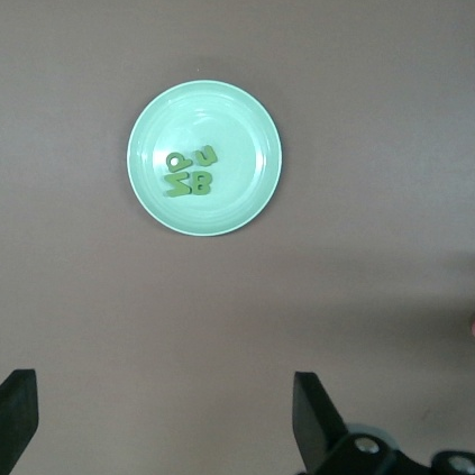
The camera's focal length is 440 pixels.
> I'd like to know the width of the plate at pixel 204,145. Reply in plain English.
I'd put it at 0.199 meters.
